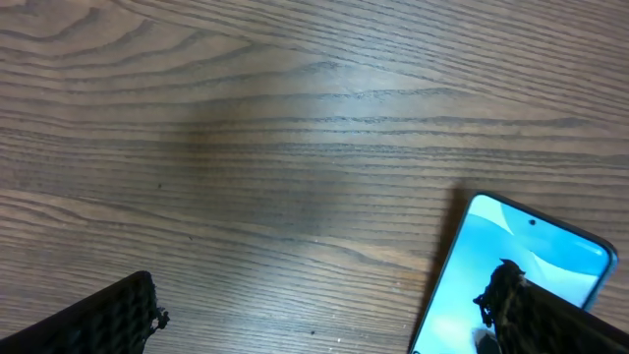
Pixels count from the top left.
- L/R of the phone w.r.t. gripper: right
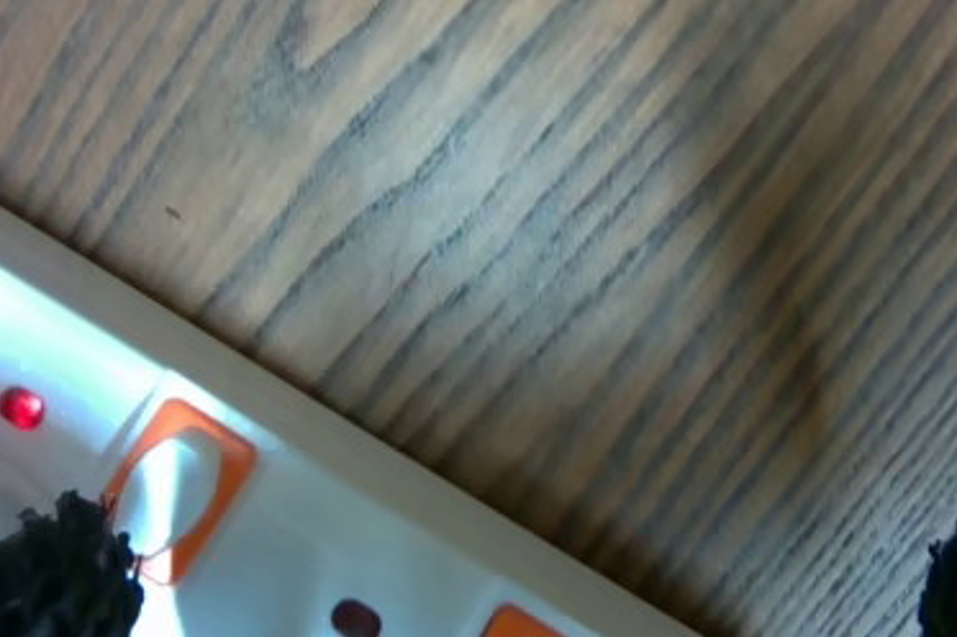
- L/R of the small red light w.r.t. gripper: left
